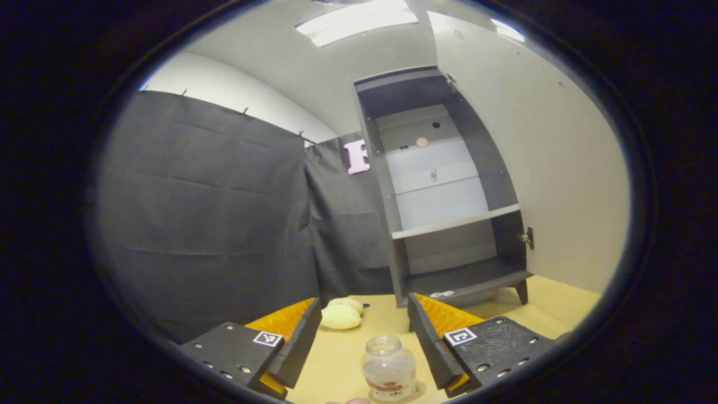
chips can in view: No
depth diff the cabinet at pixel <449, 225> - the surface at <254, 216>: -56 cm
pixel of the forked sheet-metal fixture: Not visible
